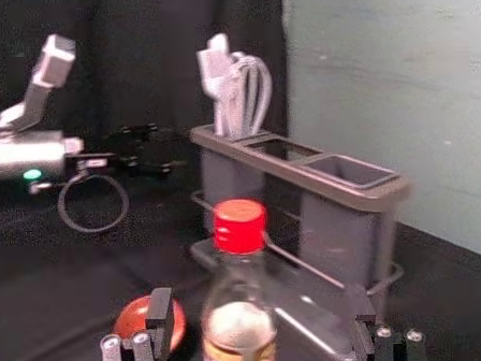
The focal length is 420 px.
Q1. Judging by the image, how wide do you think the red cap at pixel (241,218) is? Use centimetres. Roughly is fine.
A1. 3 centimetres.

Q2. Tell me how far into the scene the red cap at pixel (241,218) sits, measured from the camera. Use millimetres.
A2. 246 millimetres.

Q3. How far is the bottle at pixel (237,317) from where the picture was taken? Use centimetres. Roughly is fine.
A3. 25 centimetres.

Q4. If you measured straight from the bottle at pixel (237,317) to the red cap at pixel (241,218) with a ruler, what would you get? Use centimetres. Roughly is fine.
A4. 6 centimetres.

